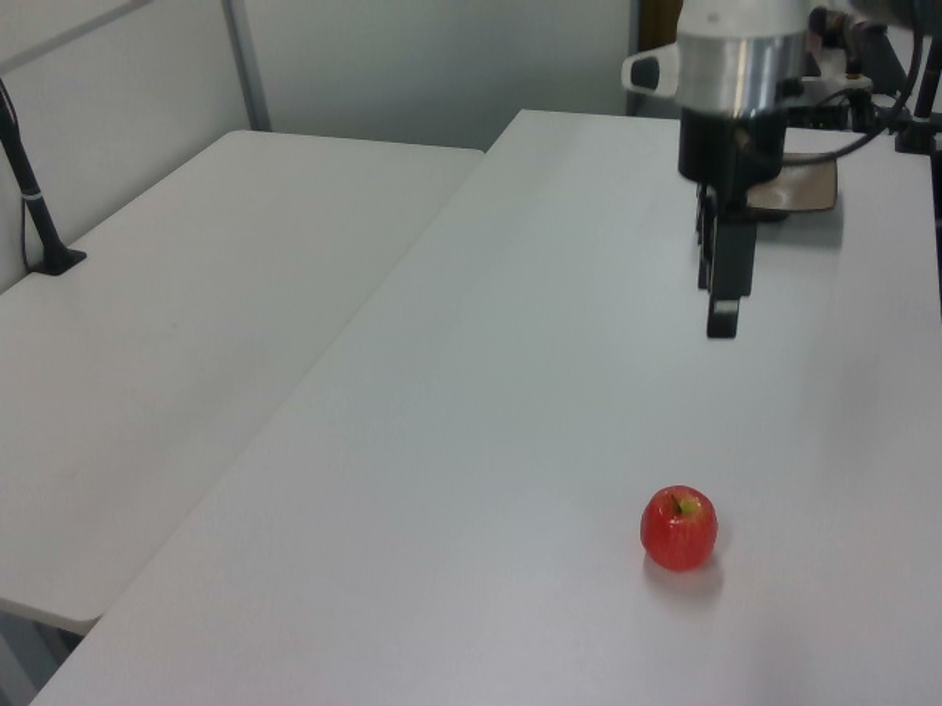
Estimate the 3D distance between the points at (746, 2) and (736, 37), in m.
0.022
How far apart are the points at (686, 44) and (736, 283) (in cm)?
17.0
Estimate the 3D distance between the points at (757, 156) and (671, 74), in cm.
8.4
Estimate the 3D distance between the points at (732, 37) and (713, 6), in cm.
2.4
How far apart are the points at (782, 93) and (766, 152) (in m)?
0.042
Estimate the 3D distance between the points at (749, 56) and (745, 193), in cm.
9.7
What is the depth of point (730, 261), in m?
0.635
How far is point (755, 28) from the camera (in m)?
0.586
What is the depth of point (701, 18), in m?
0.601
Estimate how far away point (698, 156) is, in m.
0.646
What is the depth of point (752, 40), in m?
0.596
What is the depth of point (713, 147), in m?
0.636
